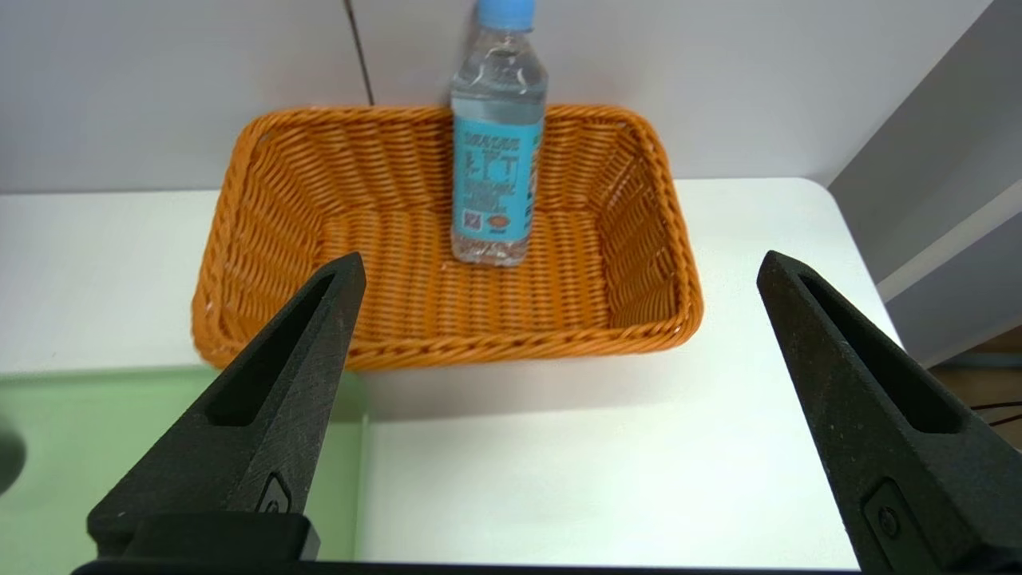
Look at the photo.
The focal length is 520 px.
Could you tell me the width of the blue label in inches? Roughly is fine. Digits only. 2
closest to cam between the blue label and the orange basket? blue label
Give an estimate of the distance between the orange basket located at [338, 172] and the blue label located at [495, 146]. (in inches) Roughly is fine. Digits only. 6
